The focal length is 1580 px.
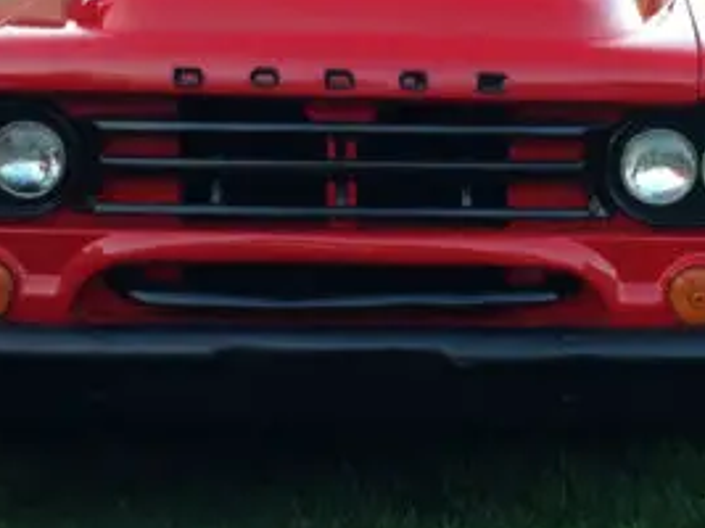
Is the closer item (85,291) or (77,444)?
(85,291)

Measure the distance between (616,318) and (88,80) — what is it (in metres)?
1.12

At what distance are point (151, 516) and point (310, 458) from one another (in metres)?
0.46

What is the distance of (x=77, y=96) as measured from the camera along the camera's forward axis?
10.1 feet

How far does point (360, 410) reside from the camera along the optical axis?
10.0 ft

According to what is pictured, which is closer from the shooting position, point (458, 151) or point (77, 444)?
point (458, 151)

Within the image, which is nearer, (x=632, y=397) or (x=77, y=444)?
(x=632, y=397)

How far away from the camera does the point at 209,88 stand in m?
3.00

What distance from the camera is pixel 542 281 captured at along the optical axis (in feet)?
10.4

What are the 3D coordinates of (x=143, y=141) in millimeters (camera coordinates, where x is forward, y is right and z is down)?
(3113, -410, -242)

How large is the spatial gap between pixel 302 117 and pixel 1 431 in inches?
47.6

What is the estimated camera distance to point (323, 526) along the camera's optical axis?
11.3ft

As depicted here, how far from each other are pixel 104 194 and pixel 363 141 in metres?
0.53

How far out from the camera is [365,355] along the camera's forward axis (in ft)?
9.84

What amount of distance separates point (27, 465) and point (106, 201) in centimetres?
95

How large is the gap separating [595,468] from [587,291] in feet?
2.45

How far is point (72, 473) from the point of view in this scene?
3.79 metres

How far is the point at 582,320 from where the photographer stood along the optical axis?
312 cm

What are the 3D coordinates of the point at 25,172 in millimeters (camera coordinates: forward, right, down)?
(3128, -644, -181)

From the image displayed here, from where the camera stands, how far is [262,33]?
305cm

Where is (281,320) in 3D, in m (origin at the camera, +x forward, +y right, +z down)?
(3.10, -0.14, 0.11)
